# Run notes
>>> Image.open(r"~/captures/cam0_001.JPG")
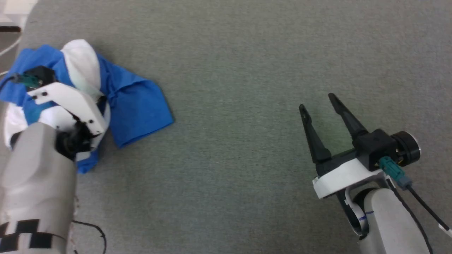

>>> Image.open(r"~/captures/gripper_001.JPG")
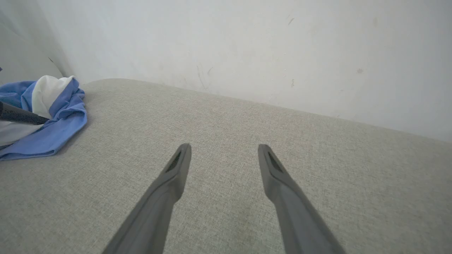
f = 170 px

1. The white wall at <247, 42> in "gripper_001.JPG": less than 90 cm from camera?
Yes
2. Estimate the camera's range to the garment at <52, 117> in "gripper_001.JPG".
28.3 cm or so.
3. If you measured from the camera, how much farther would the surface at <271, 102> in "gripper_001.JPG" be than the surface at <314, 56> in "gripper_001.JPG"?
10.6 cm, approximately.
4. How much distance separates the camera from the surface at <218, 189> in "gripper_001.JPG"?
About 16.6 cm.
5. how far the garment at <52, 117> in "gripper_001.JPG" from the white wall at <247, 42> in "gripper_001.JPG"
Looks like 40.6 cm.
